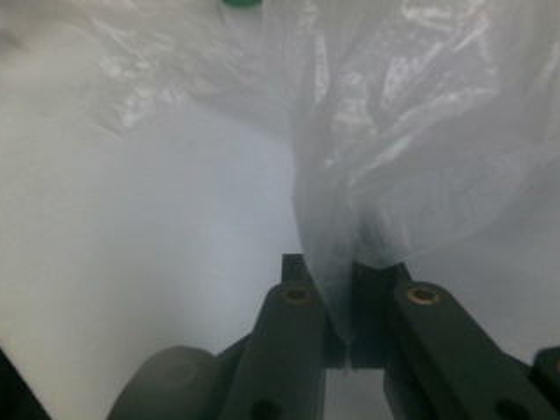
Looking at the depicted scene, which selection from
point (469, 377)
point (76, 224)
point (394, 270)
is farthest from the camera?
point (76, 224)

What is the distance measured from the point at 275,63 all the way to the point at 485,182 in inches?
4.28

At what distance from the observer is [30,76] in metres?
0.217

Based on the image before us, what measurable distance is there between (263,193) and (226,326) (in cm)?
5.1

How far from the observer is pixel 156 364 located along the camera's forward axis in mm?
56

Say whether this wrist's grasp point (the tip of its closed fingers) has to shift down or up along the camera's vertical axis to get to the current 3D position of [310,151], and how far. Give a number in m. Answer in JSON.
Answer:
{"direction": "up", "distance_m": 0.030}

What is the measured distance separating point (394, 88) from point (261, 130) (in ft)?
0.188

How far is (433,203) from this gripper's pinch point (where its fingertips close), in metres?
0.033

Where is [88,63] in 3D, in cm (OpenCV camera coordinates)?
(-10.3, -7.9, 21.0)

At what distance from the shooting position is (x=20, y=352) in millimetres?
148

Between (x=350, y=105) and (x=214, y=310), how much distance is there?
9.3 centimetres

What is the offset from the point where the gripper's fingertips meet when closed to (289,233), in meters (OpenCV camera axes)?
(-0.012, 0.000, 0.030)

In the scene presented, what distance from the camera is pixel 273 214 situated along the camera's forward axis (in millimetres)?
144

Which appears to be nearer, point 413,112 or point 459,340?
point 459,340

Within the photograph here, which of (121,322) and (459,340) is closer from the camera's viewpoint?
(459,340)

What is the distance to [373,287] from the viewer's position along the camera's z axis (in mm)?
79

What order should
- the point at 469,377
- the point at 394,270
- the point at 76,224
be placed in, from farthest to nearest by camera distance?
1. the point at 76,224
2. the point at 394,270
3. the point at 469,377

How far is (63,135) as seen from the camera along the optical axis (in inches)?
7.51

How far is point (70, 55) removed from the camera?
0.711 ft

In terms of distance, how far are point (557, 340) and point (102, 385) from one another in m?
0.146

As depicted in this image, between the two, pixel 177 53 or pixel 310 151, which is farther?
pixel 177 53

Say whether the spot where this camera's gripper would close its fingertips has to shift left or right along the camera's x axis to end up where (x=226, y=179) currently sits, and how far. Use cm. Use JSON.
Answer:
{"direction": "left", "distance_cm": 3.7}

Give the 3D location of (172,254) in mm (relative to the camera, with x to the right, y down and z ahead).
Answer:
(-41, 17, 147)

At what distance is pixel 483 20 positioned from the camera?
15.2 cm

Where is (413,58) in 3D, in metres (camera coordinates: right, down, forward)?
(0.057, -0.064, 0.157)

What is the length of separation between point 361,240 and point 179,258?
0.261 feet

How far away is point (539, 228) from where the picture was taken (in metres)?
0.108
